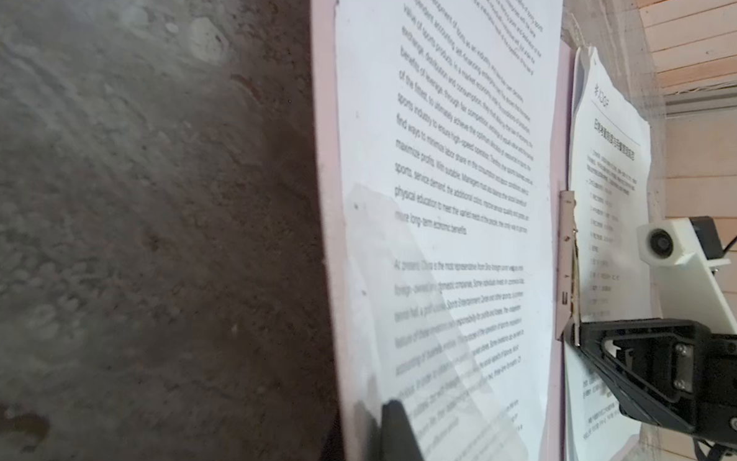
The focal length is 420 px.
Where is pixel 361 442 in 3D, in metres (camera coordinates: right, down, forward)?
(-0.001, 0.039, 0.088)

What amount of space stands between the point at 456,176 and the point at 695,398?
23.4 centimetres

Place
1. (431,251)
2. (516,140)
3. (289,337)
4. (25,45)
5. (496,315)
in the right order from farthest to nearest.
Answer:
(516,140)
(496,315)
(431,251)
(289,337)
(25,45)

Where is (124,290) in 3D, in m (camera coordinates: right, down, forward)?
(-0.051, 0.011, 0.089)

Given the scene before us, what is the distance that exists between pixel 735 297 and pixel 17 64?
94.5cm

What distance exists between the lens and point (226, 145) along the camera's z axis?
10.3 centimetres

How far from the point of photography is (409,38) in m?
0.135

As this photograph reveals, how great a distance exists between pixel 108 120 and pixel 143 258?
28mm

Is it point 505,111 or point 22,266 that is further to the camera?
point 505,111

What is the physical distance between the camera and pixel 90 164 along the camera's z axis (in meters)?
0.082

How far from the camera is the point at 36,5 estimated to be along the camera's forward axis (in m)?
0.074

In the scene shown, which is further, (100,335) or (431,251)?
(431,251)

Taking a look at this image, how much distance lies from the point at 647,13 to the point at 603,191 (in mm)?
415

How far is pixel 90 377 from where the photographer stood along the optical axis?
0.085m

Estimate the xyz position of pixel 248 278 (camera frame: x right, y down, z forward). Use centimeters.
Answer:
(-3.1, 1.1, 11.1)

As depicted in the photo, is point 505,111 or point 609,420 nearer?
point 505,111

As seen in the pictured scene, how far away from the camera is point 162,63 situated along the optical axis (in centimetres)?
9.1

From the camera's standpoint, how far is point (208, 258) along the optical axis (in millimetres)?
102

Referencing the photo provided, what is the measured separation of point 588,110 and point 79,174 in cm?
35.8

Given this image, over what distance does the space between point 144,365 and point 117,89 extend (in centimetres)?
5.5

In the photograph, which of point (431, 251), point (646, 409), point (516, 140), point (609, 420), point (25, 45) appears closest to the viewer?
point (25, 45)

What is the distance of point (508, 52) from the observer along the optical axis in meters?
0.211

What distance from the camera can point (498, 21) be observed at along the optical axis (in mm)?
200
